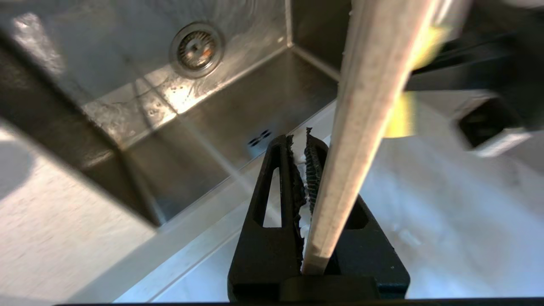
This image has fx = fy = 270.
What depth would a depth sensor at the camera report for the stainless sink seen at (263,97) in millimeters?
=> 612
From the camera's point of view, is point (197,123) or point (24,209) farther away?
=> point (197,123)
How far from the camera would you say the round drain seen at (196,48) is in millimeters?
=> 536
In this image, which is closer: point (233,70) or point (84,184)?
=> point (84,184)
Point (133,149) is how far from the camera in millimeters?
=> 557
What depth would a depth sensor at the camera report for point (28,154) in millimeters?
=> 244
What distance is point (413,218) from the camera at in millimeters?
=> 543
